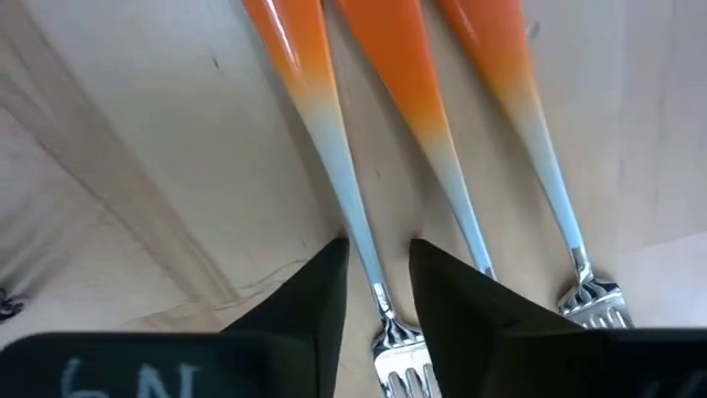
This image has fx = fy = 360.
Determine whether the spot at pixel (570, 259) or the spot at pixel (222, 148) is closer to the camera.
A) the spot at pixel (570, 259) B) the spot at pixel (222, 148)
B
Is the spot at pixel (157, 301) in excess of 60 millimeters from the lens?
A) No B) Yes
B
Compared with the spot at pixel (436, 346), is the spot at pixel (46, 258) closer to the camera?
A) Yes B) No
B
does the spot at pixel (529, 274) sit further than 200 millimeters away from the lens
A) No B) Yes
A
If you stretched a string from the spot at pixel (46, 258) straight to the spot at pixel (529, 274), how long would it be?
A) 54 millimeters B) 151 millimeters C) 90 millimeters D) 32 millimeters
B
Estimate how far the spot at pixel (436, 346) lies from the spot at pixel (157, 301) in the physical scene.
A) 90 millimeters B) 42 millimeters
A
